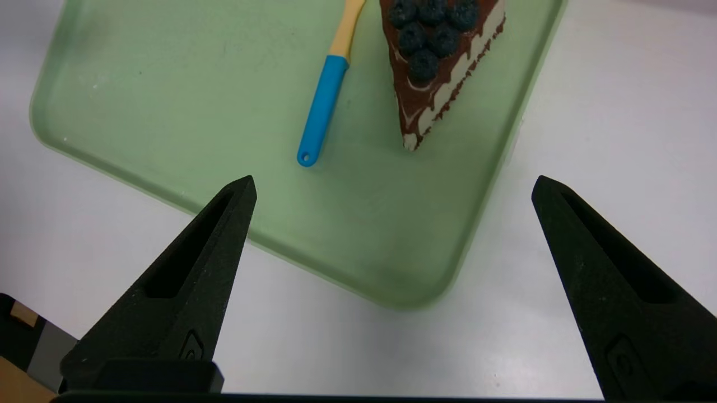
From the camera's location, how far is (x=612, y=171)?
8.40 inches

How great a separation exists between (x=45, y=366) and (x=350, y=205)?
1.548ft

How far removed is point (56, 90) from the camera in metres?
0.321

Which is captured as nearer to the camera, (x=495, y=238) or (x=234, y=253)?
(x=234, y=253)

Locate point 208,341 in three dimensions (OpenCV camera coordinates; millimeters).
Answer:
(-35, 32, 83)

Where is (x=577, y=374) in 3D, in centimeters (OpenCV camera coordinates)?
(12.7, 10.0, 21.2)

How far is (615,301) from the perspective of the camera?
77 millimetres

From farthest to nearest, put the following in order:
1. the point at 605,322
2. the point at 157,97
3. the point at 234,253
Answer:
the point at 157,97, the point at 234,253, the point at 605,322

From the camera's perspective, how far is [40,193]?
0.322m

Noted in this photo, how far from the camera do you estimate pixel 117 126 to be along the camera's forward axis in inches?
11.91

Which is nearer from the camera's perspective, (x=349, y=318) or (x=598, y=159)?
(x=598, y=159)

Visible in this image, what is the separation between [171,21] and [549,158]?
0.305m

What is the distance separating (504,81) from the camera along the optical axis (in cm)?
22.9

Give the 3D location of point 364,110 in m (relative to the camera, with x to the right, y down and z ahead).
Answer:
(0.002, -0.064, 0.251)

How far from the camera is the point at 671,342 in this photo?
63mm

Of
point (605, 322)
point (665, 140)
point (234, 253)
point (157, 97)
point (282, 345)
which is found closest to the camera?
point (605, 322)

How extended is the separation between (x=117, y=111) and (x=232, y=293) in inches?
7.27

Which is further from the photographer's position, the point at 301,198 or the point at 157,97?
the point at 157,97

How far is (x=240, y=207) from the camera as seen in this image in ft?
0.341

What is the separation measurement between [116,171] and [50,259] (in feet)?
0.337

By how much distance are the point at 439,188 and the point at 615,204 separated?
0.336ft

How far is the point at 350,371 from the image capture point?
0.245m

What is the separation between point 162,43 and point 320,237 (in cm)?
20.9
